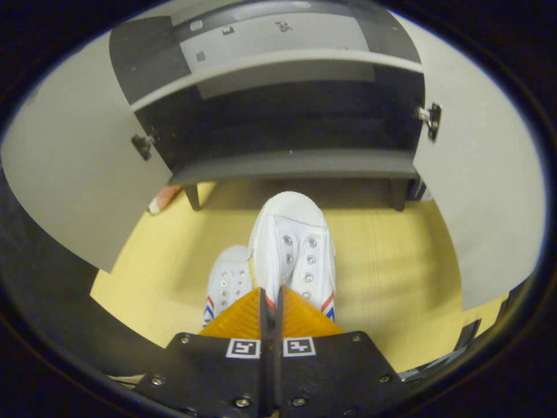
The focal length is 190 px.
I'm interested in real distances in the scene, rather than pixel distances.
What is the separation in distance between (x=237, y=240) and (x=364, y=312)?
0.258 m

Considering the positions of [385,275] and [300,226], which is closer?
[300,226]

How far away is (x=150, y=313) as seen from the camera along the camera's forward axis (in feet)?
0.780

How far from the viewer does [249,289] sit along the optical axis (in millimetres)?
227

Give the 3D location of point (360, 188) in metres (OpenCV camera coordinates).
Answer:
(0.179, -0.051, 0.377)

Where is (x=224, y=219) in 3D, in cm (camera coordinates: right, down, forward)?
(-11.2, 2.4, 37.7)

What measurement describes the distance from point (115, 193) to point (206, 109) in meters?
0.446

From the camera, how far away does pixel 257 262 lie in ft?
0.483

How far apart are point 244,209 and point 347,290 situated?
0.879 ft

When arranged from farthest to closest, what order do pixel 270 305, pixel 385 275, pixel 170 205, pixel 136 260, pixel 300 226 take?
pixel 170 205, pixel 136 260, pixel 385 275, pixel 300 226, pixel 270 305

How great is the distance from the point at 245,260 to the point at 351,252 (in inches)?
6.66

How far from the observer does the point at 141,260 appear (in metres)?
0.332

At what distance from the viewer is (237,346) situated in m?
0.060

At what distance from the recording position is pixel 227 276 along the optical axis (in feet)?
0.795

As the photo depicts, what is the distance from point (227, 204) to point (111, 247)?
0.267 metres

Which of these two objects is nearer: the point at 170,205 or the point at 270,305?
the point at 270,305

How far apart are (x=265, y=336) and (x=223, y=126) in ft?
1.969

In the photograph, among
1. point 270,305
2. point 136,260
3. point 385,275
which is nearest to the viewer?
point 270,305

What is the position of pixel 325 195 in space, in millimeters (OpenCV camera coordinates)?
(97, -31, 378)

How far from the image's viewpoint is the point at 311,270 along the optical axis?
0.481ft

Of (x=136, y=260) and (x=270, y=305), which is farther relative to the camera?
(x=136, y=260)

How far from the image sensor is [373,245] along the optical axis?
0.281 m

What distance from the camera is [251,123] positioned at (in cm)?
48.6
